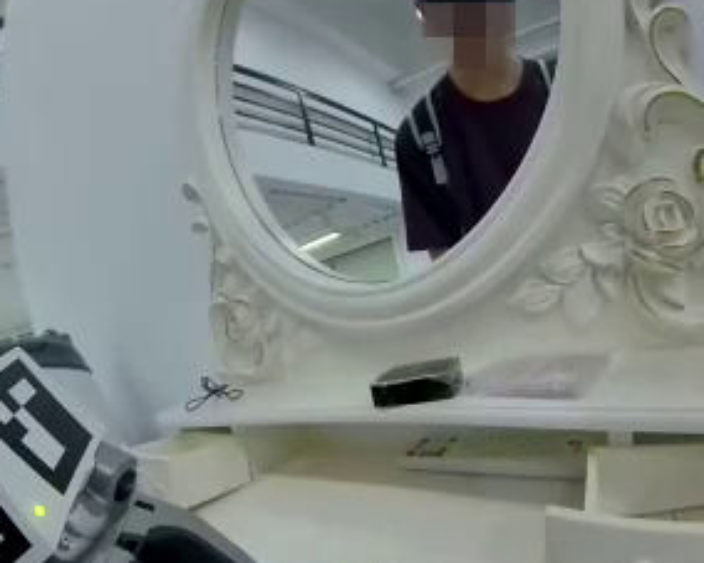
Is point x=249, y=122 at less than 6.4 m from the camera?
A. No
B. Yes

B

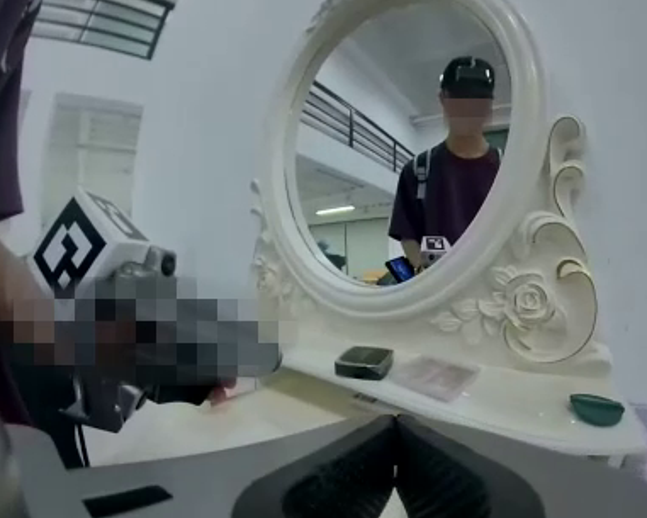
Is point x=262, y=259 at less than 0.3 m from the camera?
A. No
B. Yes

A

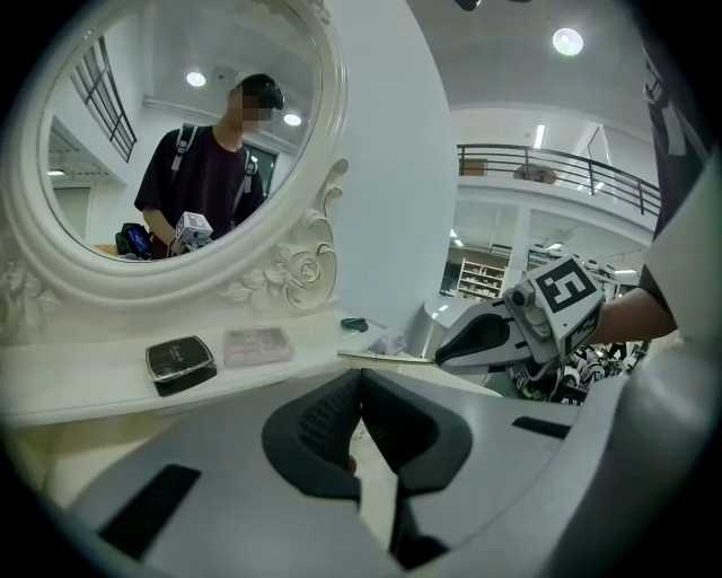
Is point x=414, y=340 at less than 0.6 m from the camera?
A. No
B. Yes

A

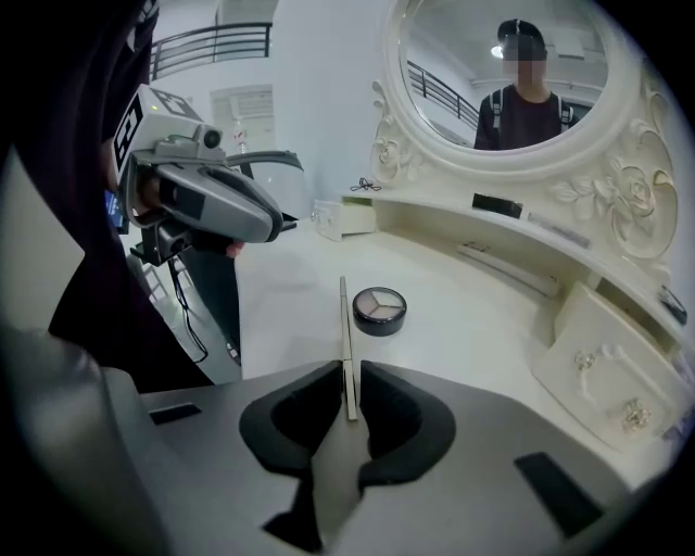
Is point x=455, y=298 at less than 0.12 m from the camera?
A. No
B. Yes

A

